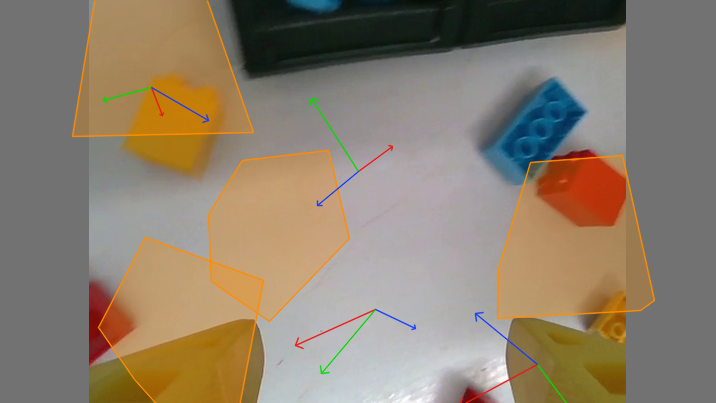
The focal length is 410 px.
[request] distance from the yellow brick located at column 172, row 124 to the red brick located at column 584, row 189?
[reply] ~22.7 cm
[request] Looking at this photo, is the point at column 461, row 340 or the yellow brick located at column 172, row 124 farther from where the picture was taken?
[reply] The point at column 461, row 340, I'd say.
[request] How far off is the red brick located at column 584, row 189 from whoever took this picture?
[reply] The camera is 23.8 cm from the red brick located at column 584, row 189.
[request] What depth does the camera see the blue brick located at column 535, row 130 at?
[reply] Looks like 25.0 cm.
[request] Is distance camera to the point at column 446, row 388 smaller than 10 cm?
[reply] Nope.
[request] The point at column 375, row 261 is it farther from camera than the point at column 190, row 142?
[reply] Yep.
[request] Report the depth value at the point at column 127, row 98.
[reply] Around 22.3 cm.
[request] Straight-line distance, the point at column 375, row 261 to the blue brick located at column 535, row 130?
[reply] Close to 12.7 cm.
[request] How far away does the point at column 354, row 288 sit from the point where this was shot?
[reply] Roughly 24.0 cm.
